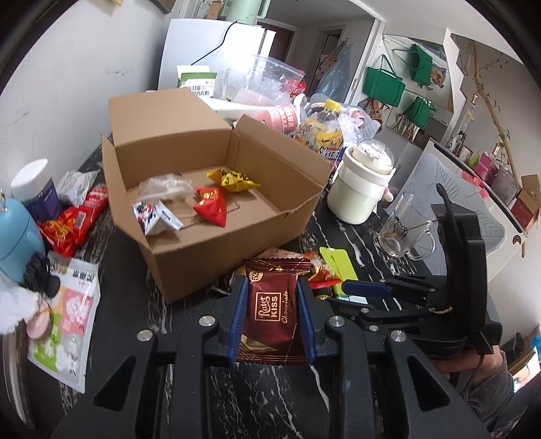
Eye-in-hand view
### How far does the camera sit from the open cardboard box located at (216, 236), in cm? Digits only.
16.9

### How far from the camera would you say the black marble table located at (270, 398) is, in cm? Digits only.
15.0

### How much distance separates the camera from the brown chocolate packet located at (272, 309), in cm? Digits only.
10.9

